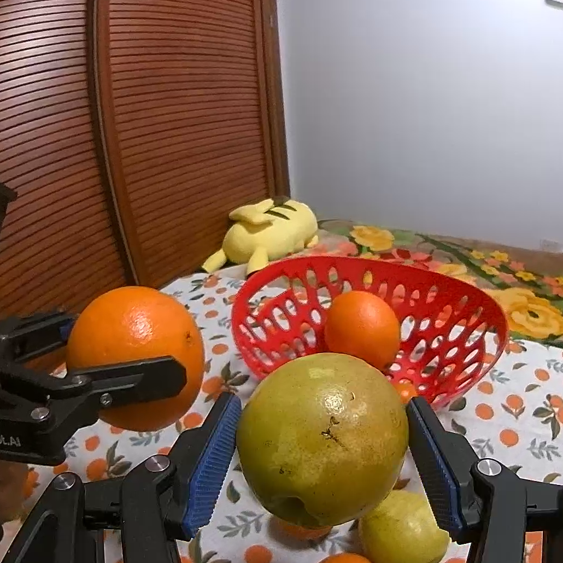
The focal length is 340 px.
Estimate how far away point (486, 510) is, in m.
0.06
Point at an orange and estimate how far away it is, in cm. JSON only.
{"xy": [362, 329], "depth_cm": 32.1}
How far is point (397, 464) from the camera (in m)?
0.10
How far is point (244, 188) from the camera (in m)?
1.21
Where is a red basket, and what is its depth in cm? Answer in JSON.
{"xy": [441, 288], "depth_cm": 36.0}
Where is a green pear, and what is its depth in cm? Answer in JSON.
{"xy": [323, 441], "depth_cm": 9.0}
